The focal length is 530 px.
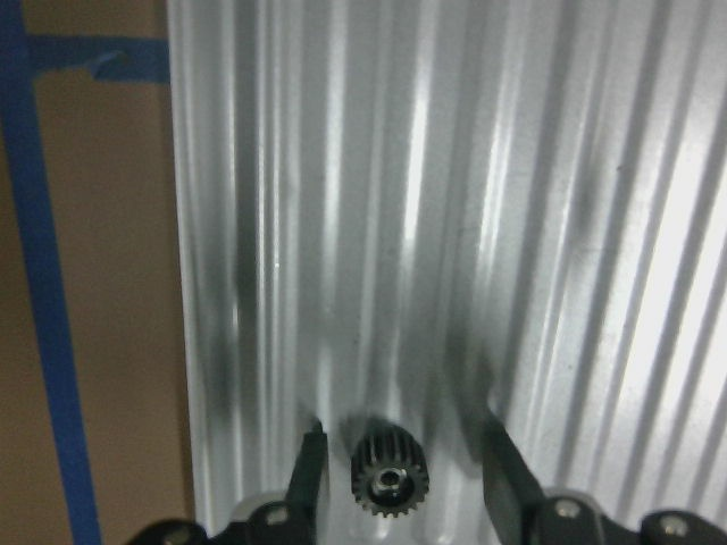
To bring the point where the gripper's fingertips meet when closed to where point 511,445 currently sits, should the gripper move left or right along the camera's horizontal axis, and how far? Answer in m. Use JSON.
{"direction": "right", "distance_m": 0.026}

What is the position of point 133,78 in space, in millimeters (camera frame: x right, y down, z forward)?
(-56, -47, 128)

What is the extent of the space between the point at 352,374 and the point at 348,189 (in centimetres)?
5.3

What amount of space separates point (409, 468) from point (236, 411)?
0.172 feet

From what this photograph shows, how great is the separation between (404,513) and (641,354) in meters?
0.08

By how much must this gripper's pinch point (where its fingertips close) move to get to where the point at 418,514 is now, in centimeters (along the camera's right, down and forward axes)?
(0.5, 1.8, 0.5)

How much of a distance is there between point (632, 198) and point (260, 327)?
0.337ft

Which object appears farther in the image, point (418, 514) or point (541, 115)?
point (418, 514)

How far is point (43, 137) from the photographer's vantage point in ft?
0.44

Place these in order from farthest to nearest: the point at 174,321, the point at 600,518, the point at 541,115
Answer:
1. the point at 174,321
2. the point at 541,115
3. the point at 600,518

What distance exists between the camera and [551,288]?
14.1cm

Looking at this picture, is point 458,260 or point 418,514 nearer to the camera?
point 458,260

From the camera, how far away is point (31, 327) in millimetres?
151

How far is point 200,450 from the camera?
0.527 ft

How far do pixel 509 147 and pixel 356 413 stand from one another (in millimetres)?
85

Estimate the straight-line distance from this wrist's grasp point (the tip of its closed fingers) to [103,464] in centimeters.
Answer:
9.4

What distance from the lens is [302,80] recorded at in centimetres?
12.6

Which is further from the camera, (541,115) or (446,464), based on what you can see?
(446,464)

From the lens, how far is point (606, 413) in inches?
5.99

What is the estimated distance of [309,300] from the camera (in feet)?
0.47

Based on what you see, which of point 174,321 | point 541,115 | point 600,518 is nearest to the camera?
point 600,518

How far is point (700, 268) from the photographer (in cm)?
13.8

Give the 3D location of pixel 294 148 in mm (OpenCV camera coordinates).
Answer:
(-18, -31, 131)

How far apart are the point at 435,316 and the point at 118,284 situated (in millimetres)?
87

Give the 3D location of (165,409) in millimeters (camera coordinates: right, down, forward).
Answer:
(-60, 41, 158)

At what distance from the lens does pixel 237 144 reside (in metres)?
0.13
